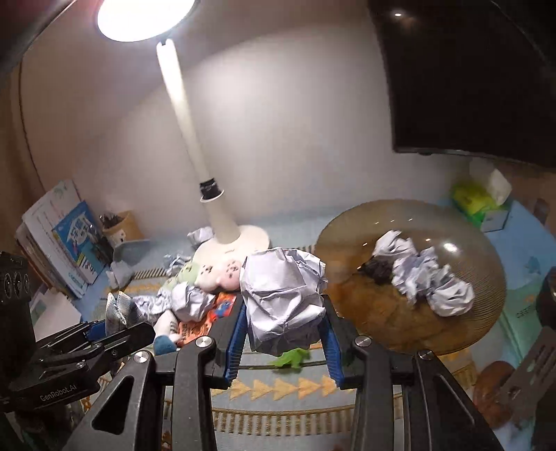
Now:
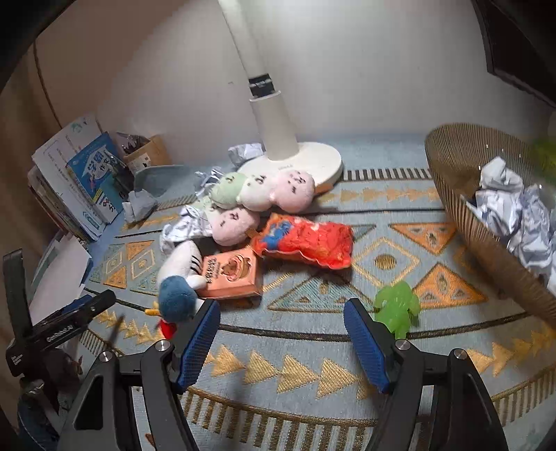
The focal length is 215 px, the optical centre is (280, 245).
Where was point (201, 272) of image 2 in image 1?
[178, 332]
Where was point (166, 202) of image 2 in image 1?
[141, 272]
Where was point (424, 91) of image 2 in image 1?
[341, 170]
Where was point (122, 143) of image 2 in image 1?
[100, 214]
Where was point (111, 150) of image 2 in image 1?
[89, 218]
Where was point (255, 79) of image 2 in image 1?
[204, 183]
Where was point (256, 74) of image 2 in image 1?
[204, 179]
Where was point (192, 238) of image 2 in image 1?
[168, 309]
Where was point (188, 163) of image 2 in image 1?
[155, 237]
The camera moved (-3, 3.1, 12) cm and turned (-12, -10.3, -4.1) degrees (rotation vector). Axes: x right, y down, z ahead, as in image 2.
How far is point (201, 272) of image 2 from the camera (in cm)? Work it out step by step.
Same point in image 1: (178, 332)
Lens distortion: too large to triangulate
Depth ≈ 18.6 cm
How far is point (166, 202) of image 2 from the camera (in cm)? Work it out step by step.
Same point in image 1: (141, 272)
Lens distortion: too large to triangulate
Depth ≈ 37.6 cm
